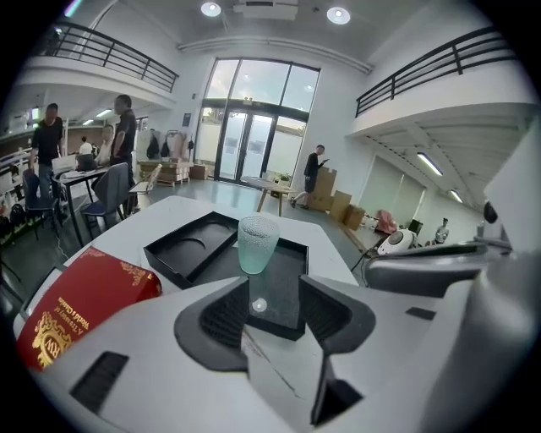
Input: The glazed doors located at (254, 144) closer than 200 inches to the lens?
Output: Yes.
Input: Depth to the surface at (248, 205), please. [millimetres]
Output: 2628 millimetres.
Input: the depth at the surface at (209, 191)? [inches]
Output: 112.5 inches.
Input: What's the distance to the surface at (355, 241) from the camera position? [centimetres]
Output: 264.6 centimetres.
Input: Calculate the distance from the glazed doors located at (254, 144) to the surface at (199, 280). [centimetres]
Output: 413.9 centimetres.
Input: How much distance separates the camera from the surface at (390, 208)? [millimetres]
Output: 3834 millimetres.
